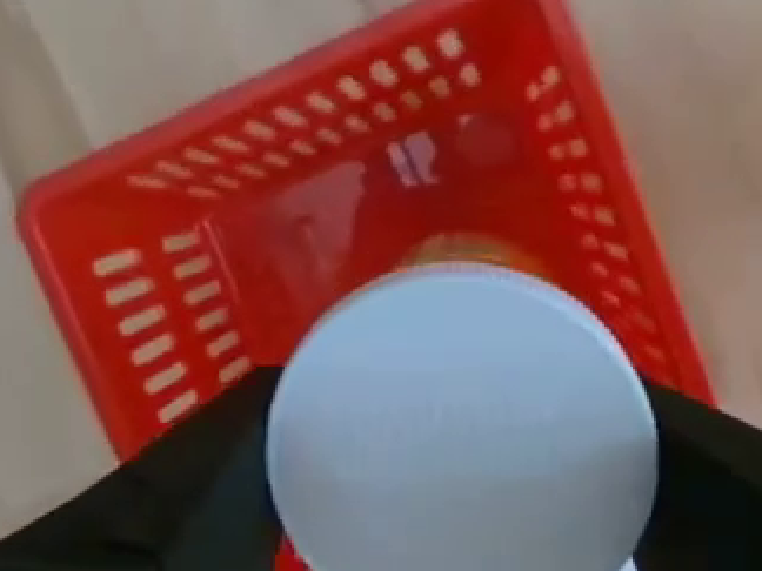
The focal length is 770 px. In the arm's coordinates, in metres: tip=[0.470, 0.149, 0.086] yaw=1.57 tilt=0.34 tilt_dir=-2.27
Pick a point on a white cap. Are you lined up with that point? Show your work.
White cap: at (459, 449)
Where the gripper would land: (455, 395)
Gap right in the picture ≈ 0.004 m
Gap up in the picture ≈ 0.002 m
Picture right, in the arm's axes = (cos(yaw), sin(yaw)) = (cos(1.57), sin(1.57)) = (0.001, 1.000)
Picture up, in the arm's axes = (-sin(yaw), cos(yaw)) = (-1.000, 0.001)
Move = gap right * picture right + gap up * picture up = 0.004 * (0.001, 1.000) + 0.002 * (-1.000, 0.001) = (-0.002, 0.004) m
Goal = tip + move = (0.470, 0.149) + (-0.002, 0.004) = (0.468, 0.153) m
Length of the move = sqrt((-0.002)^2 + 0.004^2) = 0.004 m
Lined up (within 0.02 m)? 0.004 < 0.02, so yes
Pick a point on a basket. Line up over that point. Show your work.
Basket: at (429, 132)
Where the gripper would land: (455, 395)
Gap right in the picture ≈ -0.022 m
Gap up in the picture ≈ 0.039 m
Picture right, in the arm's axes = (cos(yaw), sin(yaw)) = (cos(1.57), sin(1.57)) = (0.001, 1.000)
Picture up, in the arm's axes = (-sin(yaw), cos(yaw)) = (-1.000, 0.001)
Move = gap right * picture right + gap up * picture up = -0.022 * (0.001, 1.000) + 0.039 * (-1.000, 0.001) = (-0.039, -0.022) m
Goal = tip + move = (0.470, 0.149) + (-0.039, -0.022) = (0.431, 0.127) m
Length of the move = sqrt((-0.039)^2 + (-0.022)^2) = 0.045 m
Lined up already (within 0.02 m)? 0.045 >= 0.02, so no
